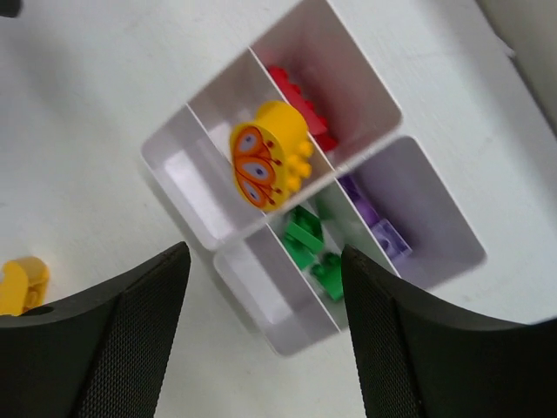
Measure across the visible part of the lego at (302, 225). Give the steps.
Actual size ≈ 3.4 cm
Edges: (290, 217), (324, 241)
Size in pixels = √((324 - 290)² + (241 - 217)²) = 42 px
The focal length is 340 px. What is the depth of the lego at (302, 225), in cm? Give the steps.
Distance = focal length × actual size / size in pixels = 340 × 3.4 / 42 = 27.5 cm
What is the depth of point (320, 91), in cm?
27.3
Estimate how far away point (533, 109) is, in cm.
35.7
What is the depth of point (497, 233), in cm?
35.1
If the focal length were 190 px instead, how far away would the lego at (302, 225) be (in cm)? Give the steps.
Distance = focal length × actual size / size in pixels = 190 × 3.4 / 42 = 15.4 cm
